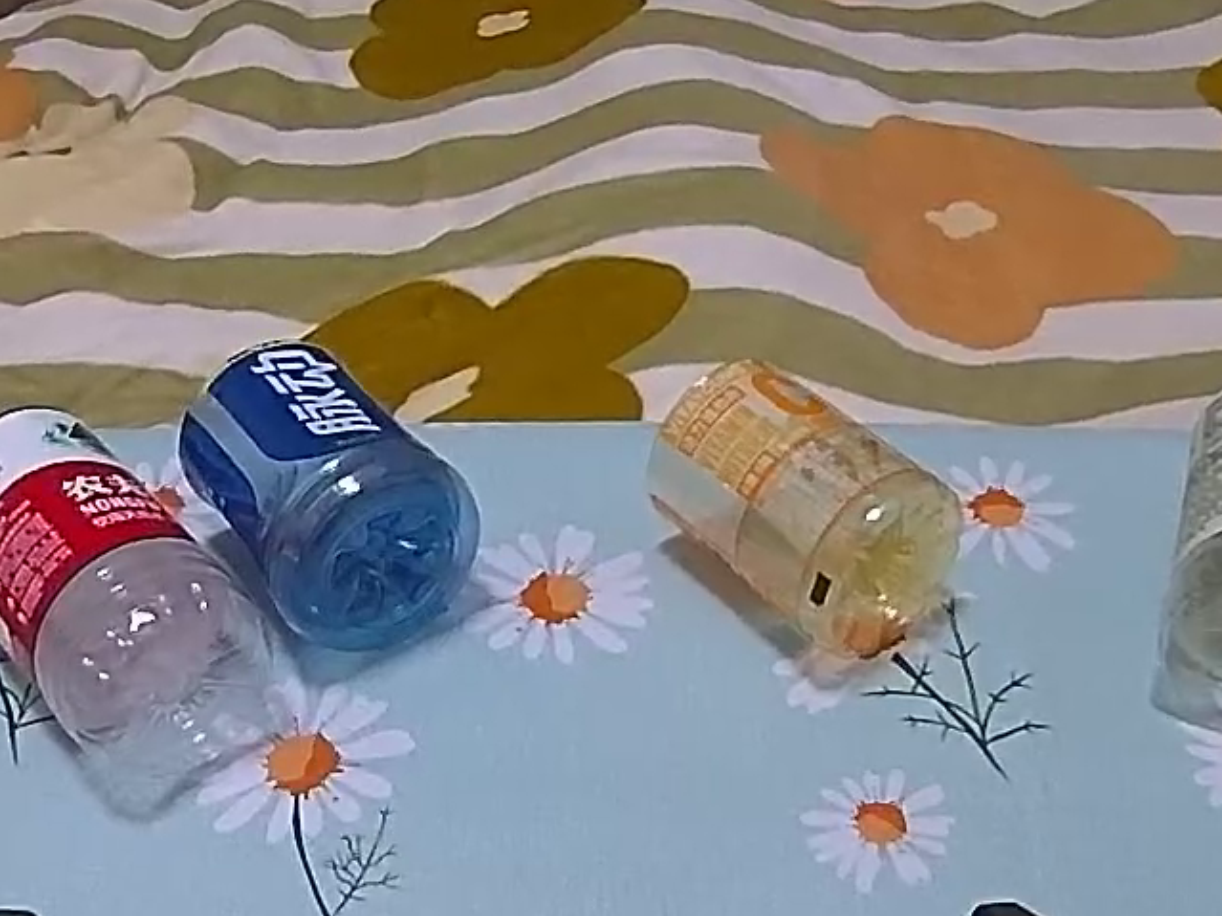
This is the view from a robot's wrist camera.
### With the gripper camera view in mind, would the blue cup be narrower than 7.6 centimeters? Return a boolean.
True

### Camera stays still; the blue cup moves. Right or left to be horizontally centred?
Right.

